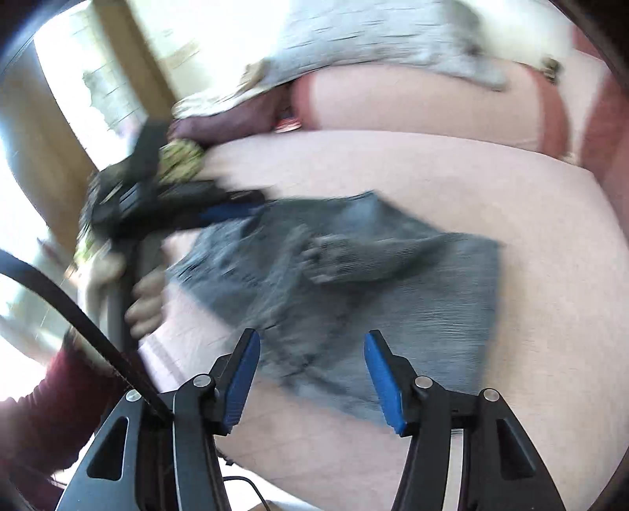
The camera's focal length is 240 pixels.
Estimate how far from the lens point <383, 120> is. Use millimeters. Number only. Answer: 485
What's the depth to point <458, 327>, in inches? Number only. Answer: 7
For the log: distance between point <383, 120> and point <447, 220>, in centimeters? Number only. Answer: 37
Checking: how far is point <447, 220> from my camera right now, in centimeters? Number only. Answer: 27
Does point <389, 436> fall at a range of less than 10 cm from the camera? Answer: No
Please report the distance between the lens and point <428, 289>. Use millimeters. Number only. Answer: 219
